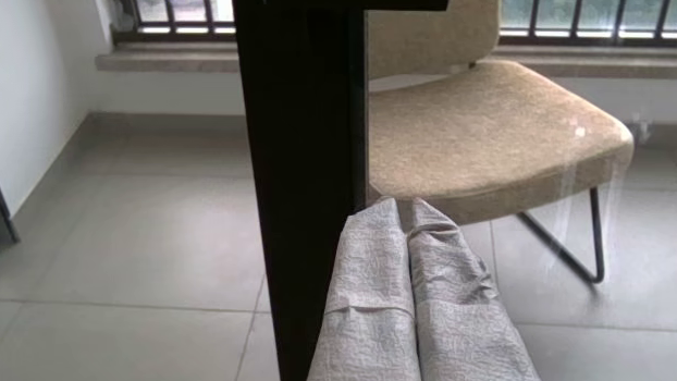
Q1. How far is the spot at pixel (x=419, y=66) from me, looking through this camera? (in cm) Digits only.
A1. 180.9

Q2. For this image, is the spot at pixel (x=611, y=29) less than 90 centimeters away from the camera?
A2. no

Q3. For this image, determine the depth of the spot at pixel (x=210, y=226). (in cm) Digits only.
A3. 192.0

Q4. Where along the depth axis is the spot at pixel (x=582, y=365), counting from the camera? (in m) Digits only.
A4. 1.492

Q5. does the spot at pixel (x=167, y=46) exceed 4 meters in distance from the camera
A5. no

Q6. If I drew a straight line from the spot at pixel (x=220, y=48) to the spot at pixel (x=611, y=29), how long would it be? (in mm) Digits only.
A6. 1150

